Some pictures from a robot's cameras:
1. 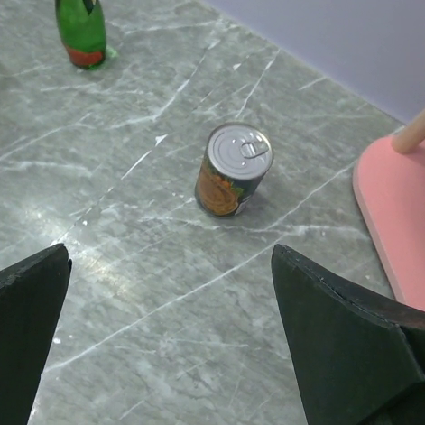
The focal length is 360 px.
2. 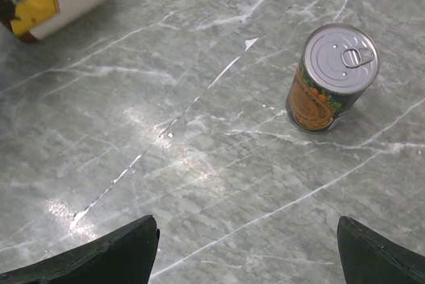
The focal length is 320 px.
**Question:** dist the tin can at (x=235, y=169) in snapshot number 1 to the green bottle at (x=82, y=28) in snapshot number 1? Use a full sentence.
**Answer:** The green bottle at (x=82, y=28) in snapshot number 1 lies at a distance from the tin can at (x=235, y=169) in snapshot number 1 of about 30.3 centimeters.

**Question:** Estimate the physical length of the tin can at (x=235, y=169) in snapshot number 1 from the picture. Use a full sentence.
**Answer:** The actual length of the tin can at (x=235, y=169) in snapshot number 1 is close to 12.0 centimeters.

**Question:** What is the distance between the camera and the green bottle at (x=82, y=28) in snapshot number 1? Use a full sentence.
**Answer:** The range from the camera to the green bottle at (x=82, y=28) in snapshot number 1 is 48.6 centimeters.

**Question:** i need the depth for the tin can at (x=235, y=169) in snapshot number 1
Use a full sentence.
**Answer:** In camera coordinates, the tin can at (x=235, y=169) in snapshot number 1 has a depth of 37.9 centimeters.

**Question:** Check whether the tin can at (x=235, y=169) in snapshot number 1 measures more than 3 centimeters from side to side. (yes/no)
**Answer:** Yes

